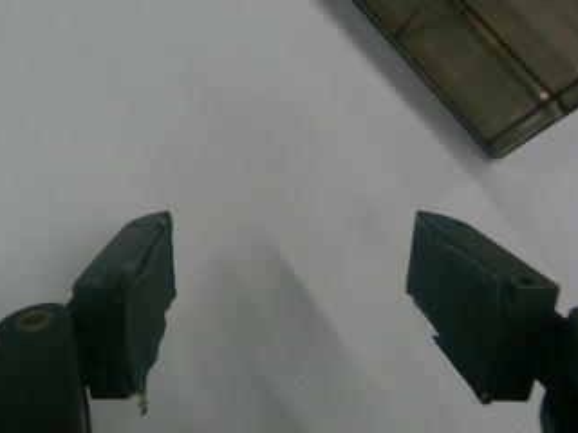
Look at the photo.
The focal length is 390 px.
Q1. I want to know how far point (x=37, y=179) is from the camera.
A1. About 11.9 centimeters

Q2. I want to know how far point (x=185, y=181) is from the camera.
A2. About 13.8 centimeters

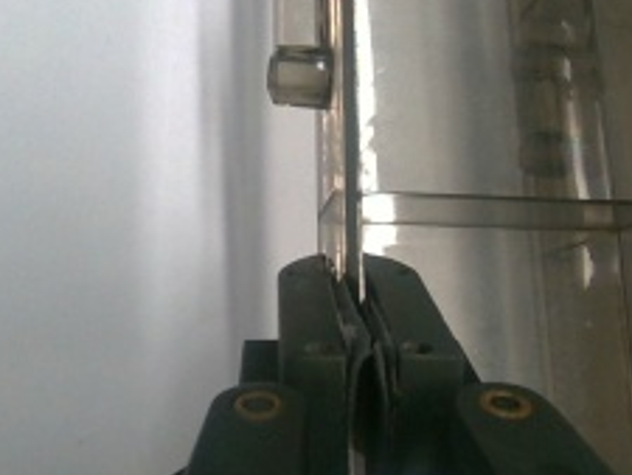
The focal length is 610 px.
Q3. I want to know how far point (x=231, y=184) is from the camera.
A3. About 16.0 centimeters

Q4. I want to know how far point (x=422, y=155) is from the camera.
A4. About 17.3 centimeters

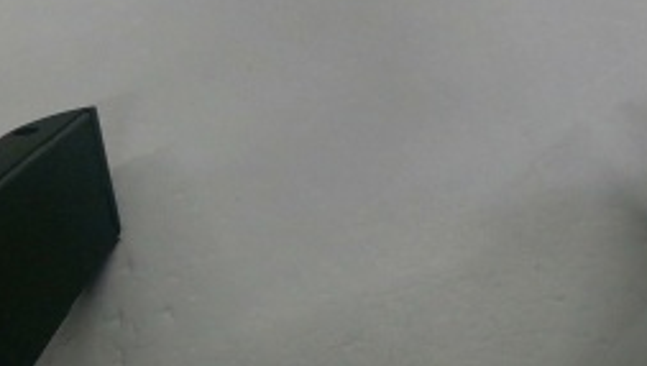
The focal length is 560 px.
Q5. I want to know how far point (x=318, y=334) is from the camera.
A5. About 12.5 centimeters

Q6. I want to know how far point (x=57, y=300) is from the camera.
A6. About 8.4 centimeters

